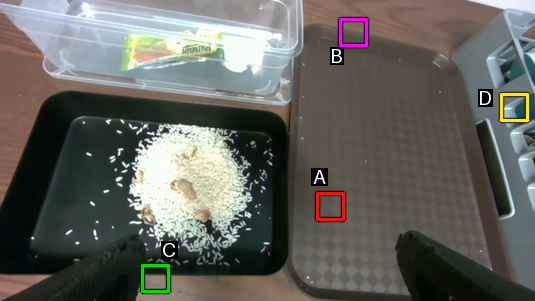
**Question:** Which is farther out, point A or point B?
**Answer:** point B

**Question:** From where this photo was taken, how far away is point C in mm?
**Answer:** 281 millimetres

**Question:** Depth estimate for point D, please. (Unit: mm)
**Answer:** 383 millimetres

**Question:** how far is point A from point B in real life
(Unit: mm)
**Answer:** 303 millimetres

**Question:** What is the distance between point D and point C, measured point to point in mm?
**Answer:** 517 millimetres

